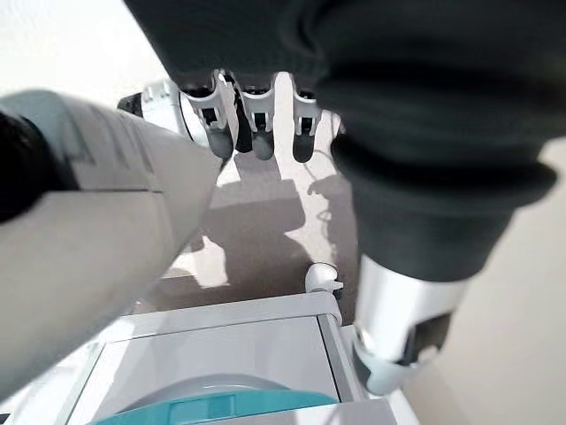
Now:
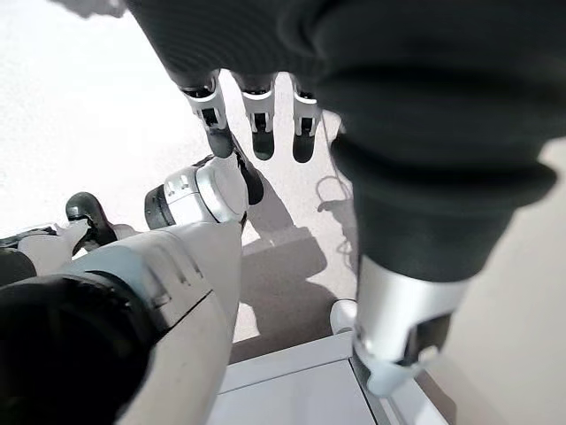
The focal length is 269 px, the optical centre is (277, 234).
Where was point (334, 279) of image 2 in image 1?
[313, 242]
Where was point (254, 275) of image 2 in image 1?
[234, 225]
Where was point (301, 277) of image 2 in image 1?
[281, 234]
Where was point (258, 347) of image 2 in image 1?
[227, 294]
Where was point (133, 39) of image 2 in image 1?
out of view
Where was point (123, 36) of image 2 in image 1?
out of view
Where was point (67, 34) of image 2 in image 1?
out of view
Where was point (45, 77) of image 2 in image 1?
out of view
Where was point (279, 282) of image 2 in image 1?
[258, 235]
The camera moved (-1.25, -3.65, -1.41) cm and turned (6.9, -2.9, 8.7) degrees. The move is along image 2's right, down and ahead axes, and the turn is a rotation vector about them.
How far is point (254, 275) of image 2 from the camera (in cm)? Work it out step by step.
In image 1: (234, 225)
Lens distortion: small
With the camera's turn undone = (234, 225) rotated by (-6.9, 2.9, -8.7) degrees = (249, 263)
Disparity in y = 263 - 275 = -12 px
Pixels from centre = 263 - 234 = 29 px
Depth = (focal length * move down - pixels from centre * move ahead) / disparity = (269 * (-3.65) - 29 * (-1.41)) / (-12) = (-981.85 - (-40.89)) / (-12) = -940.96 / (-12) = 78.4 cm
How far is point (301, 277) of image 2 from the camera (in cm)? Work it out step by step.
In image 1: (281, 234)
Lens distortion: small
With the camera's turn undone = (281, 234) rotated by (-6.9, 2.9, -8.7) degrees = (297, 265)
Disparity in y = 265 - 277 = -12 px
Pixels from centre = 265 - 234 = 31 px
Depth = (focal length * move down - pixels from centre * move ahead) / disparity = (269 * (-3.65) - 31 * (-1.41)) / (-12) = (-981.85 - (-43.71)) / (-12) = -938.14 / (-12) = 78.2 cm
